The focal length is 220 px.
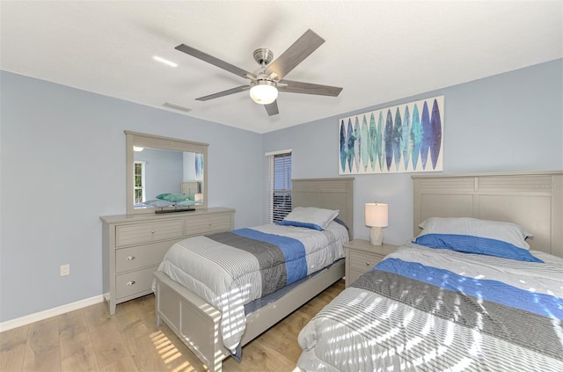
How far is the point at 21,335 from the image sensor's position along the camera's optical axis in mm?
2033

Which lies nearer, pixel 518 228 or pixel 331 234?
pixel 518 228

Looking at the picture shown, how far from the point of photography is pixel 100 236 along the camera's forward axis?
8.78 ft

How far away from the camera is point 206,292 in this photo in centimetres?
168

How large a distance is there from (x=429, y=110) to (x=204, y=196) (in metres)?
3.36

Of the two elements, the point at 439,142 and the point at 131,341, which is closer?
the point at 131,341

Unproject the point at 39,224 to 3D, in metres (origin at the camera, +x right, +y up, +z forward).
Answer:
(-2.51, -0.40, 2.30)

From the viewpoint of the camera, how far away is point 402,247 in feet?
6.79

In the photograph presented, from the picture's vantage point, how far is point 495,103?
221 centimetres

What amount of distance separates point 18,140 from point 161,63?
165cm

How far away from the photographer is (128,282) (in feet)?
8.28

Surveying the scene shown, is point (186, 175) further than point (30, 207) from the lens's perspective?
Yes

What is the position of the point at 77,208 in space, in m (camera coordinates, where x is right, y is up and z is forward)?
(-2.33, -0.26, 2.53)

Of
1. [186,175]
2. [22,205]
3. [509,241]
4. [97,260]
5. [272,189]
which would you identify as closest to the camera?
[509,241]

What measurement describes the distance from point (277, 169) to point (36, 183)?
3.25m

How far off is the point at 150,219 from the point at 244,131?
2351 mm

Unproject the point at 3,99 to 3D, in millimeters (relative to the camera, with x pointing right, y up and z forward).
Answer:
(-2673, 830, 2137)

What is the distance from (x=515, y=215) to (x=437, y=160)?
2.71 ft

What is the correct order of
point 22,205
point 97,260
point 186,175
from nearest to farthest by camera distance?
point 22,205
point 97,260
point 186,175

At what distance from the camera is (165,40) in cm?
171

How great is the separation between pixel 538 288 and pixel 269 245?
1811 millimetres

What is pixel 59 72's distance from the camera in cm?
219

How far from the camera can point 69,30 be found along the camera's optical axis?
1.61 meters
